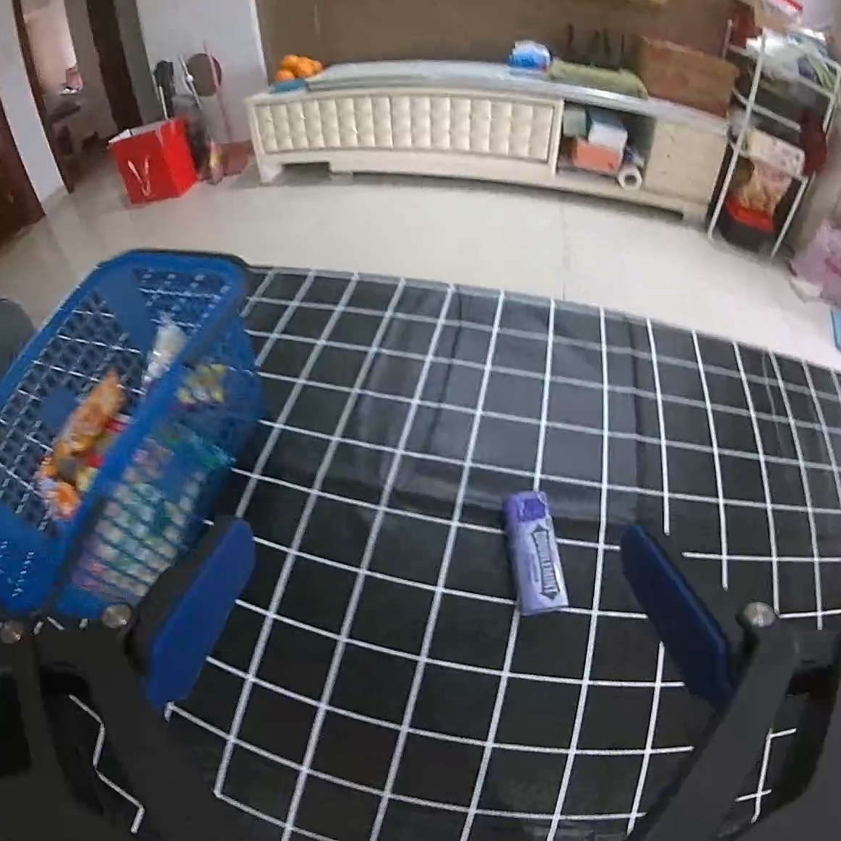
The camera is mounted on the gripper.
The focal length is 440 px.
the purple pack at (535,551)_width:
3.1 cm
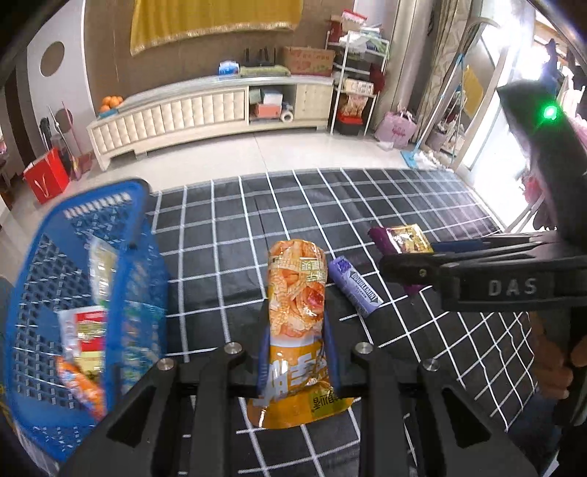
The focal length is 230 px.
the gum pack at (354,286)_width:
2.9 cm
